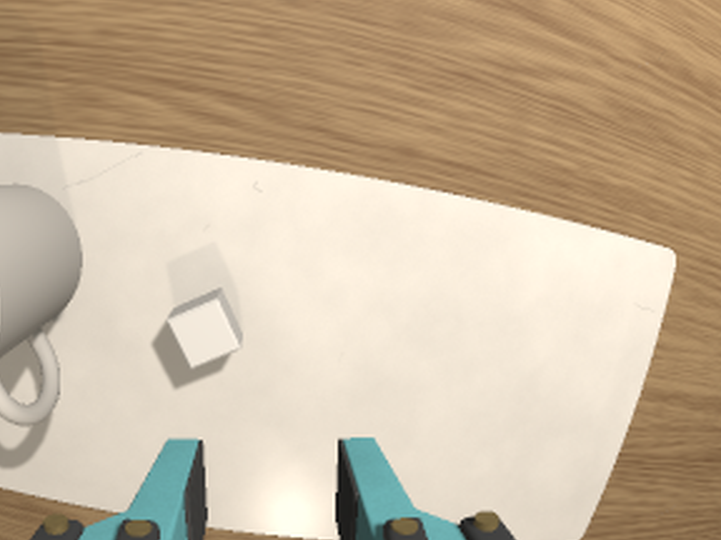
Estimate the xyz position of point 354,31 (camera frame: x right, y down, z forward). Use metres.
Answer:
(0.000, -0.126, 0.270)

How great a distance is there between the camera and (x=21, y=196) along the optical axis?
222 millimetres

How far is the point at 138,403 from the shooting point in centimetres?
28.3

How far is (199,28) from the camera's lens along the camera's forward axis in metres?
0.255

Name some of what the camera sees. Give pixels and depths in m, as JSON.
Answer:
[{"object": "block", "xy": [206, 328], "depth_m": 0.254}]

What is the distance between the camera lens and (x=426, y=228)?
293mm

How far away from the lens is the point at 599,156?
306 mm

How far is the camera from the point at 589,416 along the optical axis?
0.336 metres

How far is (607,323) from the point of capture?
32.5 cm

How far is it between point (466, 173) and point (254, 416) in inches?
7.07

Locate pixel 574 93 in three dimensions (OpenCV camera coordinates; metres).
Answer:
(0.128, -0.104, 0.297)

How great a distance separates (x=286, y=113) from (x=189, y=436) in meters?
0.188

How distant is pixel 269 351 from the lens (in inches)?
11.42
